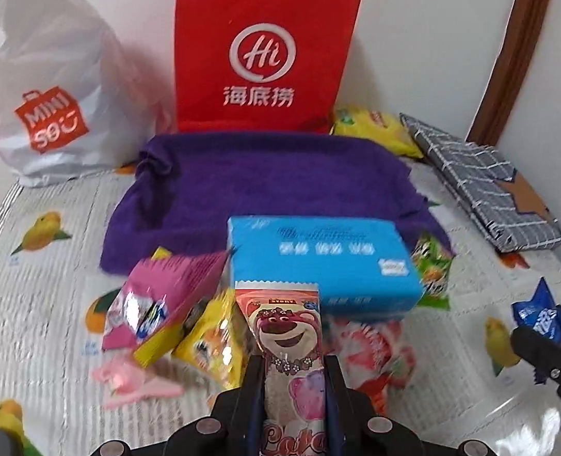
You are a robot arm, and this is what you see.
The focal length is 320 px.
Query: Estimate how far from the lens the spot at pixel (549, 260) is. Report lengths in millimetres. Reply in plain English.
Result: About 395mm from the camera.
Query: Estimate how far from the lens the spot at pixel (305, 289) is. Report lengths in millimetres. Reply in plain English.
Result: About 136mm from the camera.
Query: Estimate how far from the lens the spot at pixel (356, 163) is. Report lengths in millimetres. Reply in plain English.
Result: About 461mm from the camera.
